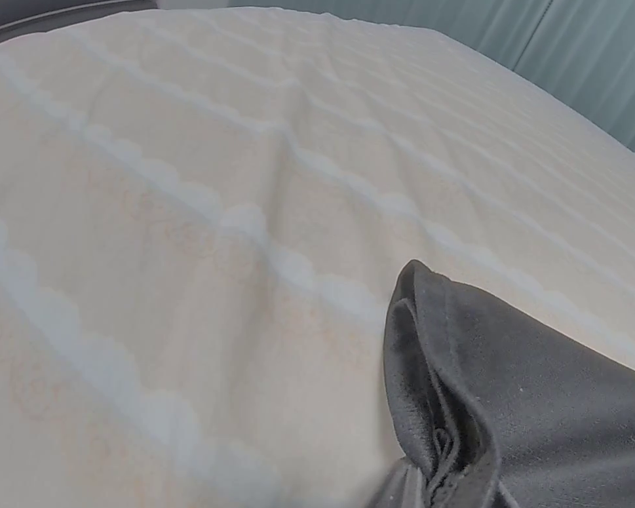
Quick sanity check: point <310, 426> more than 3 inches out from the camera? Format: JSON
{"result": true}
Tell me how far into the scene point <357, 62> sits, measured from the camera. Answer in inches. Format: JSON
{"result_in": 15.8}
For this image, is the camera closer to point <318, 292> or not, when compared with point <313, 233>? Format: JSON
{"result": true}
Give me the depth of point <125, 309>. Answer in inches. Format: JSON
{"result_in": 4.5}
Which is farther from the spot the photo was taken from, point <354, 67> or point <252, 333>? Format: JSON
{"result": "point <354, 67>"}
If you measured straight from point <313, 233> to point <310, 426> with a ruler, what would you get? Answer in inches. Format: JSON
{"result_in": 3.5}
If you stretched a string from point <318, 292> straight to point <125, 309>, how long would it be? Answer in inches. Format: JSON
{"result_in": 2.8}
